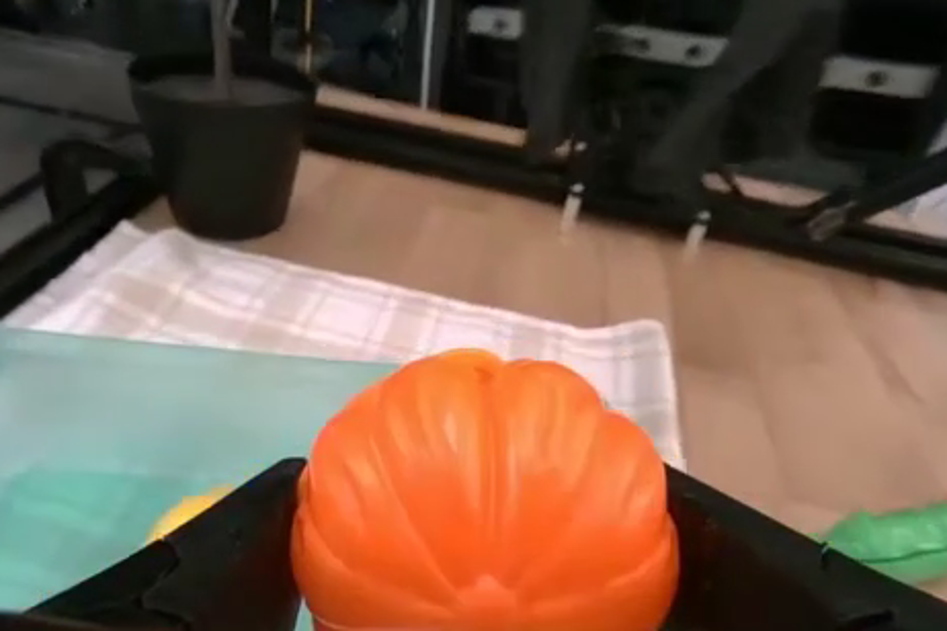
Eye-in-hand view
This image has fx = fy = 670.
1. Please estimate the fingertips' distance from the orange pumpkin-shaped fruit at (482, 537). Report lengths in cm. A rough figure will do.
About 4 cm straight-line.
